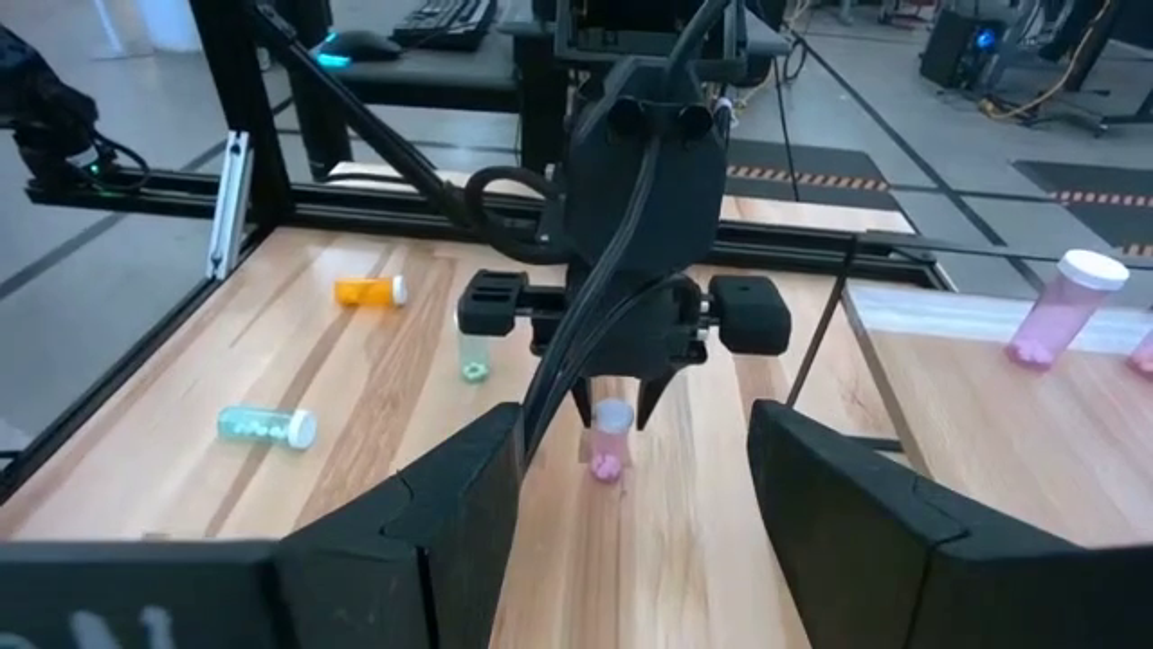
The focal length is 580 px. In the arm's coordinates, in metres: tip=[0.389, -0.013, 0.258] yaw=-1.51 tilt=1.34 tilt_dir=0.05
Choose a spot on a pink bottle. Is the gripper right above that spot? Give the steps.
Pink bottle: at (1090, 278)
Going straight down, the gripper lands: below the picture
Gap right in the picture: about 0.234 m
Gap up in the picture: about 0.162 m
Picture right, in the arm's axes = (cos(yaw), sin(yaw)) = (cos(-1.51), sin(-1.51)) = (0.061, -0.998)
Picture up, in the arm's axes = (-sin(yaw), cos(yaw)) = (0.998, 0.061)
Move = gap right * picture right + gap up * picture up = 0.234 * (0.061, -0.998) + 0.162 * (0.998, 0.061) = (0.176, -0.224) m
Target = tip + move = (0.389, -0.013) + (0.176, -0.224) = (0.565, -0.237) m
Distance to move = sqrt(0.176^2 + (-0.224)^2) = 0.285 m
Lined up (within 0.02 m)? 0.285 >= 0.02, so no
